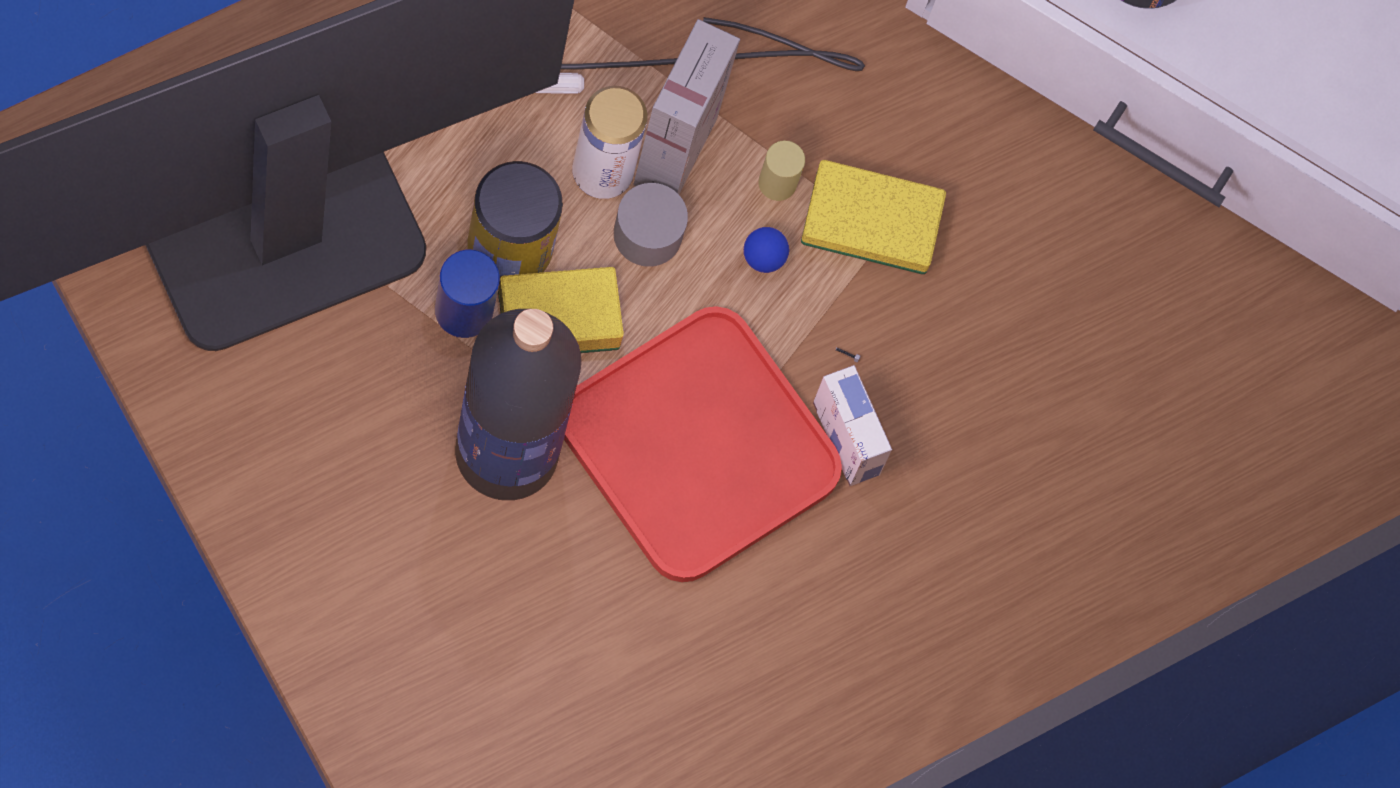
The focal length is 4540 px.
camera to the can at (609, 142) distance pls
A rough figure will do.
3.8 m
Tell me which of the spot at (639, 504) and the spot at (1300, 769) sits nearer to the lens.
the spot at (639, 504)
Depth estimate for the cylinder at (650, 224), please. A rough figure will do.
3.9 m
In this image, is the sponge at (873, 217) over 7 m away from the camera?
no
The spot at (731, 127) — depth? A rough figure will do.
4.0 m
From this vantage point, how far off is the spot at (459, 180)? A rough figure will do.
3.9 m
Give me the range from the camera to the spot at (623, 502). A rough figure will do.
3.8 m
